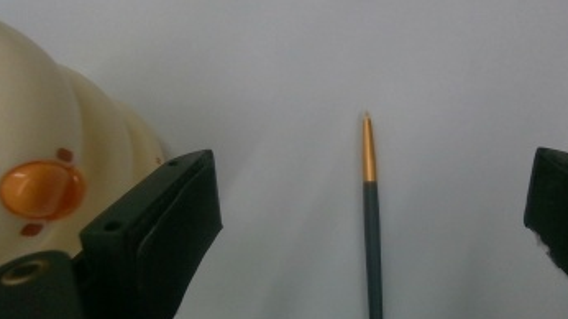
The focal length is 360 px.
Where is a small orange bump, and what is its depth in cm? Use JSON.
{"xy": [43, 186], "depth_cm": 10.1}
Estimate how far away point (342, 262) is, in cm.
18.1
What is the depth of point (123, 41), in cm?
21.2
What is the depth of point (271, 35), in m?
0.216
